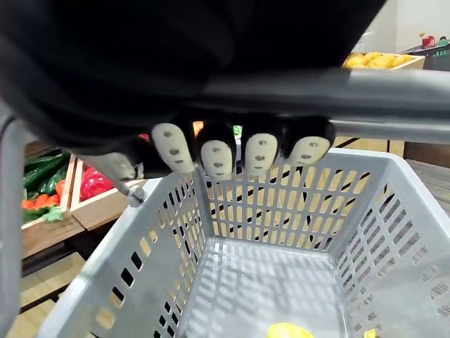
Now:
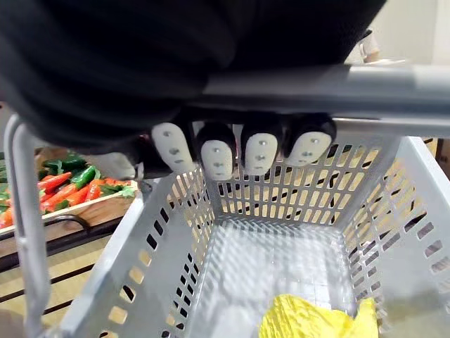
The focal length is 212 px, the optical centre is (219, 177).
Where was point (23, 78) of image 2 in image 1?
on the gripper
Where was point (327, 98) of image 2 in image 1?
on the gripper
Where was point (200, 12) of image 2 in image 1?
on the gripper
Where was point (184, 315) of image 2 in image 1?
out of view
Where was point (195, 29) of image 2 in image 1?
on the gripper
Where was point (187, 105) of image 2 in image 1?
on the gripper
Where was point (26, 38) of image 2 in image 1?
on the gripper
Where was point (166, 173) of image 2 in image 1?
on the gripper
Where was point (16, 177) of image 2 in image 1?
moved
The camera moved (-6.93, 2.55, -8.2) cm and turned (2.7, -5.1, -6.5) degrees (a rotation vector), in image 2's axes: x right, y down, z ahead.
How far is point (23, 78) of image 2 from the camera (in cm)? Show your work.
Same point in image 1: it moves with the camera, so can't triangulate
Depth by eye ≈ 4.7 cm
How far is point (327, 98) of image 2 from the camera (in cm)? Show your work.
Same point in image 1: it moves with the camera, so can't triangulate
Depth by eye ≈ 6.4 cm
